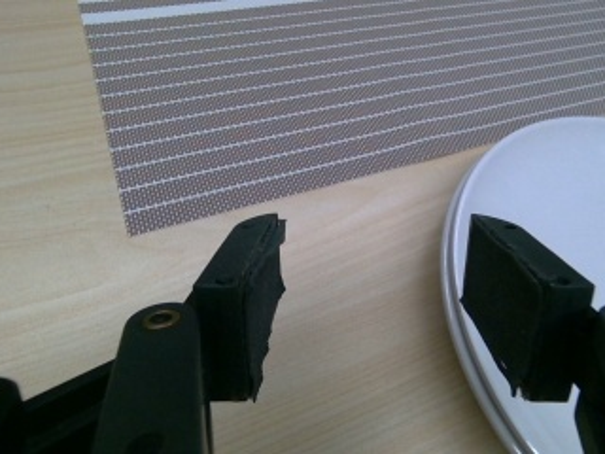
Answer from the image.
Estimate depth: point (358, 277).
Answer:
From the look of it, point (358, 277) is 18.2 centimetres from the camera.
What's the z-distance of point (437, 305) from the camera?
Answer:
Seen from the camera, point (437, 305) lies at a depth of 17.7 centimetres.
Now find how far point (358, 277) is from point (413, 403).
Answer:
Straight-line distance, point (413, 403) to point (358, 277): 5.6 centimetres.
